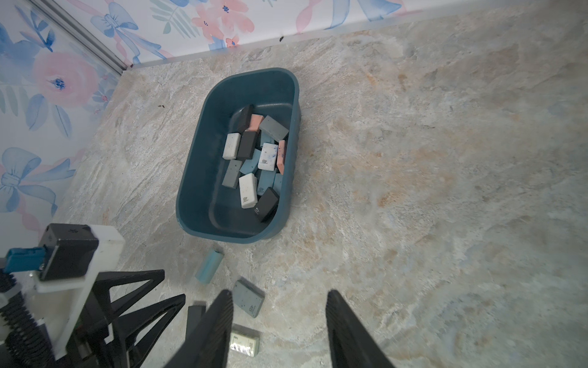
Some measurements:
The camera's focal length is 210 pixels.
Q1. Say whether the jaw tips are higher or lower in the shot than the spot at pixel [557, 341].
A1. In the shot, the jaw tips appear higher than the spot at pixel [557, 341].

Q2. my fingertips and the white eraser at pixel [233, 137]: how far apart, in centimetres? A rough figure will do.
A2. The gap between the jaw tips and the white eraser at pixel [233, 137] is about 31 centimetres.

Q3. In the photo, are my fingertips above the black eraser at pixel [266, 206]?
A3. No.

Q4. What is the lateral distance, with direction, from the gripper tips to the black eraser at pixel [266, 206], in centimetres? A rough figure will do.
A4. To line the gripper up with the black eraser at pixel [266, 206], it needs to move 2 centimetres to the left.

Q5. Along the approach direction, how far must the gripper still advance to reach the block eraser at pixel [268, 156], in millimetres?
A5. The along-axis distance from the fingertips to the block eraser at pixel [268, 156] works out to 240 millimetres.

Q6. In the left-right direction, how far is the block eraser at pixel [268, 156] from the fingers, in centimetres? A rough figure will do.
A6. For the fingers to line up with the block eraser at pixel [268, 156], the hand should shift 2 centimetres to the left.

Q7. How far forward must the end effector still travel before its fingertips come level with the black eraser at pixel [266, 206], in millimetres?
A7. The black eraser at pixel [266, 206] lies ahead of the gripper tips, along the gripper axis, by 190 millimetres.

